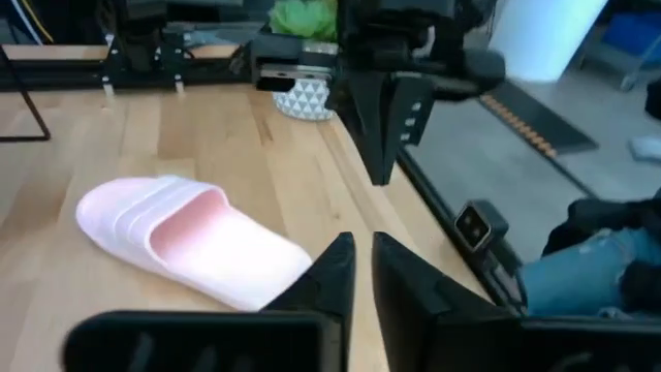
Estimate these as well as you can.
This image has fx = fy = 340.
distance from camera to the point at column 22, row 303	28.7 cm
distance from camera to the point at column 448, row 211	42.5 cm
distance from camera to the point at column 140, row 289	30.9 cm
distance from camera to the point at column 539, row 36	246.7 cm
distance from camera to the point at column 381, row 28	22.9 cm
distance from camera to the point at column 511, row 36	257.6 cm
